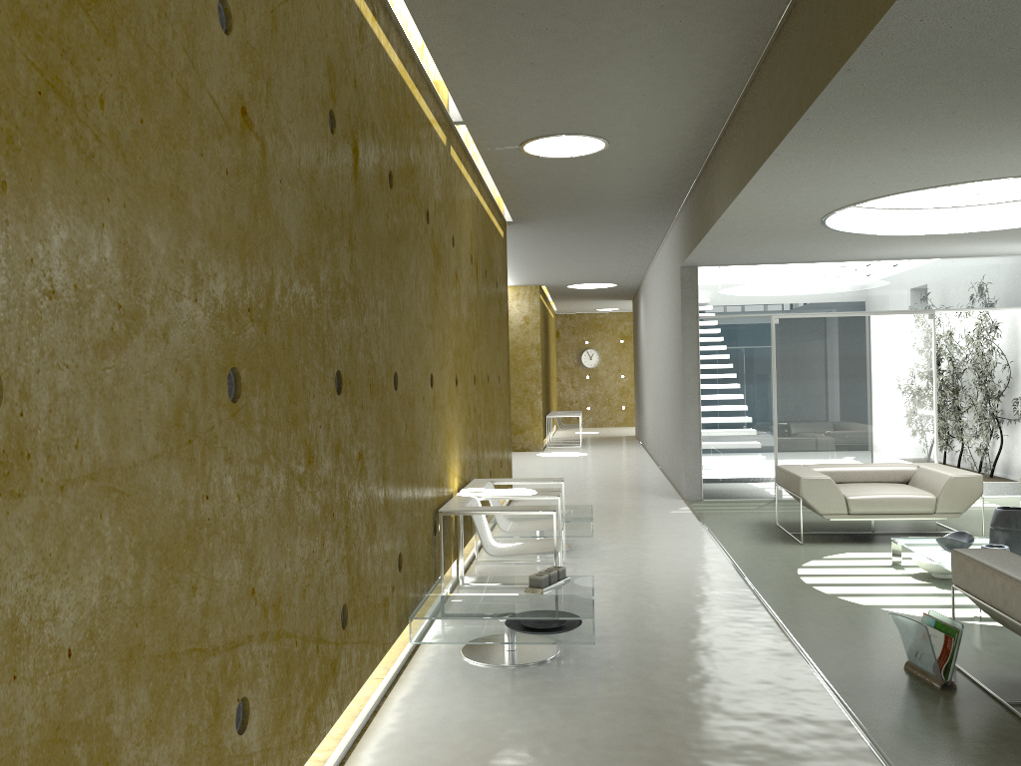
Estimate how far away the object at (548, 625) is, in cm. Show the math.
Opposite edges: (521, 621), (569, 620)
True span: about 24.2 cm
Apparent span = sqrt((569 - 521)^2 + (621 - 620)^2) = 48 px
Focal length: about 880 px
Depth = focal length * true span / apparent span = 880 * 24.2 / 48 = 443.7 cm
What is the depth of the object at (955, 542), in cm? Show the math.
Opposite edges: (937, 543), (974, 537)
True span: about 25.3 cm
Apparent span = sqrt((974 - 937)^2 + (543 - 537)^2) = 37 px
Depth = focal length * true span / apparent span = 880 * 25.3 / 37 = 601.7 cm
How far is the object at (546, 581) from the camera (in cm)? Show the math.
Opposite edges: (524, 590), (566, 571)
True span: about 24.8 cm
Apparent span = sqrt((566 - 524)^2 + (590 - 571)^2) = 46 px
Depth = focal length * true span / apparent span = 880 * 24.8 / 46 = 474.4 cm
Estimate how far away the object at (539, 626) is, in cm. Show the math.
Opposite edges: (506, 626), (582, 623)
True span: about 38.5 cm
Apparent span = sqrt((582 - 506)^2 + (626 - 623)^2) = 76 px
Depth = focal length * true span / apparent span = 880 * 38.5 / 76 = 445.8 cm
